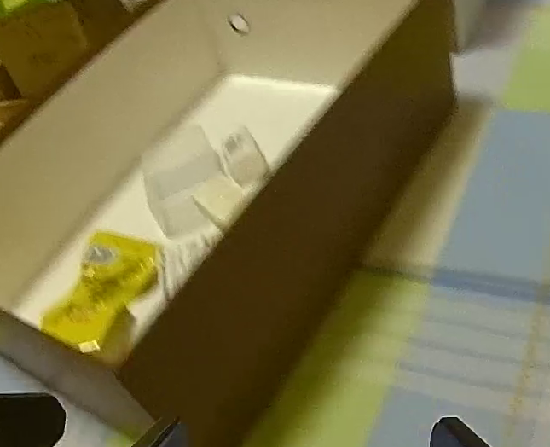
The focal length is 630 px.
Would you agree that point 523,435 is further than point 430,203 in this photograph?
No

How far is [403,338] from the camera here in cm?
35.1

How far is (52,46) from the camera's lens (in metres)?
1.220

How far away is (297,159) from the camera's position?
31.0 cm

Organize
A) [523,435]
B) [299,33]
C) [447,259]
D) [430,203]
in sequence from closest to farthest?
1. [523,435]
2. [447,259]
3. [430,203]
4. [299,33]

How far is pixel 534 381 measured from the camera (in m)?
0.307

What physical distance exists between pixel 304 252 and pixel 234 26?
0.291 m

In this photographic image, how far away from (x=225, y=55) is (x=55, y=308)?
285 millimetres

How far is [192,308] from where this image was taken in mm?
270

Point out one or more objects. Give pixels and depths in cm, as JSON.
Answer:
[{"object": "yellow packet", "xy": [102, 289], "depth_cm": 42.4}]

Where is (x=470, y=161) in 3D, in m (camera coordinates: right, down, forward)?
(0.137, -0.045, 0.436)

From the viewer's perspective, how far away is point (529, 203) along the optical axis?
39.3 cm

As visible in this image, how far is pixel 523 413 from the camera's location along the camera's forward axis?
0.973 ft

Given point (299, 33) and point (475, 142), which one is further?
point (299, 33)

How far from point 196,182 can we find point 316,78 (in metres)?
0.143

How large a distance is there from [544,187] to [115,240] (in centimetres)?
30.4

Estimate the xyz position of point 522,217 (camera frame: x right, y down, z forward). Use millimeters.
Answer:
(158, -5, 387)

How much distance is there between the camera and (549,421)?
0.289 meters
